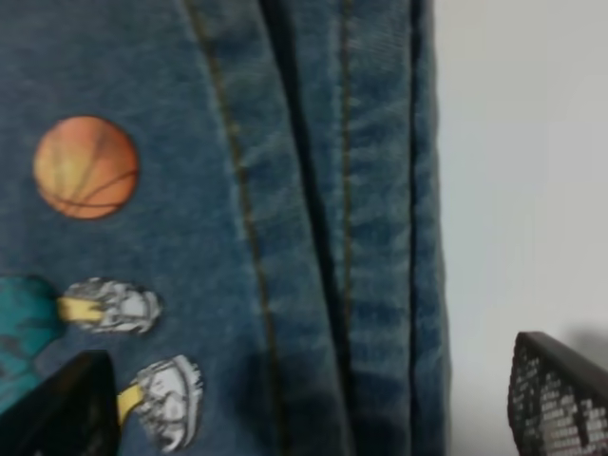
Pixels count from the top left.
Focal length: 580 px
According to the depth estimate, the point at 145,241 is 0.160 m from the camera.
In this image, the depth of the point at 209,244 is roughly 0.156 m.
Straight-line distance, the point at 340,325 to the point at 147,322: 0.053 m.
